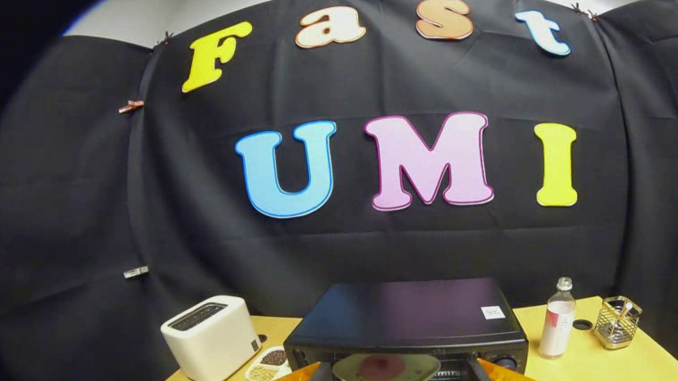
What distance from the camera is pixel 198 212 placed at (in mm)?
895

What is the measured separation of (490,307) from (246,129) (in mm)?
871

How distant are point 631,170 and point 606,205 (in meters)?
0.210

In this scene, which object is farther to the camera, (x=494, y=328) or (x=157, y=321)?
(x=157, y=321)

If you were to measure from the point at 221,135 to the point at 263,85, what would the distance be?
0.229 metres

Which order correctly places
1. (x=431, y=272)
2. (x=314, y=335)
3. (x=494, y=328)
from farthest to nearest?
(x=431, y=272) > (x=314, y=335) > (x=494, y=328)

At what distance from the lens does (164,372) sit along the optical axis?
2.661ft

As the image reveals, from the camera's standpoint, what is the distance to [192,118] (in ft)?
3.072

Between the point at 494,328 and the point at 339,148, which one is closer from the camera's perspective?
the point at 494,328

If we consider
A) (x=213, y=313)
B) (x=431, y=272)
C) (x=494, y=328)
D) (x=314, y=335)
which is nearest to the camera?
(x=494, y=328)

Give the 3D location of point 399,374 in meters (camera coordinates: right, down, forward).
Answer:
(0.081, 0.314, 0.349)

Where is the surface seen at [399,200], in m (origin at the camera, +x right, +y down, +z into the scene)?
(0.173, 0.031, 0.830)

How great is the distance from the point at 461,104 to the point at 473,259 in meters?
0.545

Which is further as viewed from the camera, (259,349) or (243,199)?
(243,199)

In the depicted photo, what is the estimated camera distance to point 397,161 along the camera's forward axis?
83.1 centimetres

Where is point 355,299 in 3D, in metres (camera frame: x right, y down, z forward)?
(0.024, 0.214, 0.471)

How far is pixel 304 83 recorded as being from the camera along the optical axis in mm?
875

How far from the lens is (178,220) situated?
91.4 cm

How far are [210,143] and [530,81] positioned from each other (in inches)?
42.16

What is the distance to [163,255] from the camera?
3.012 ft

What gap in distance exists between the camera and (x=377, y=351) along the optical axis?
307 mm

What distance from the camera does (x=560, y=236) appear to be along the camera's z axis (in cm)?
73.2

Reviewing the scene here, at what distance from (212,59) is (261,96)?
1.130 feet
